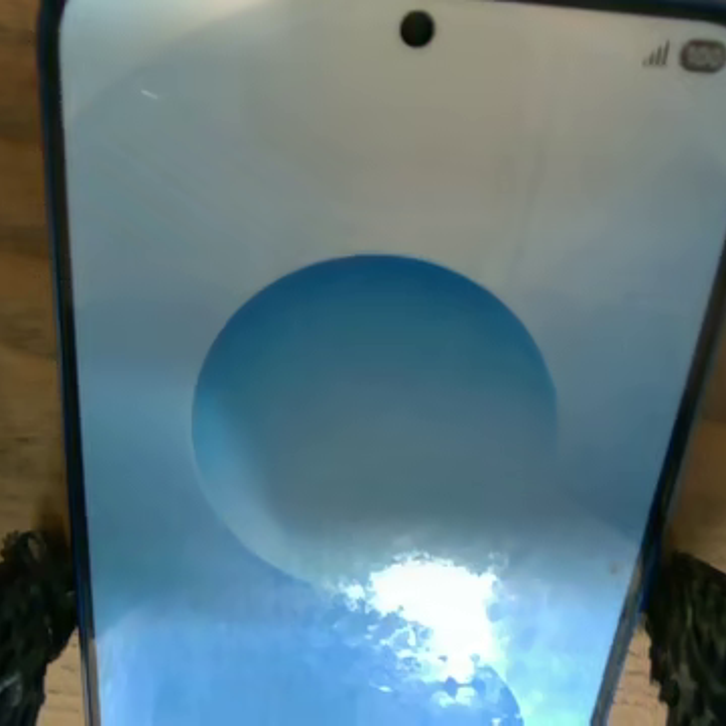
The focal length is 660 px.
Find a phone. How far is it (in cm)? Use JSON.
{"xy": [402, 198], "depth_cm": 7.0}
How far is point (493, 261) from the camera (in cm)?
7.2
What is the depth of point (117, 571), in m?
0.087
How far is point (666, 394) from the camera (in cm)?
7.7
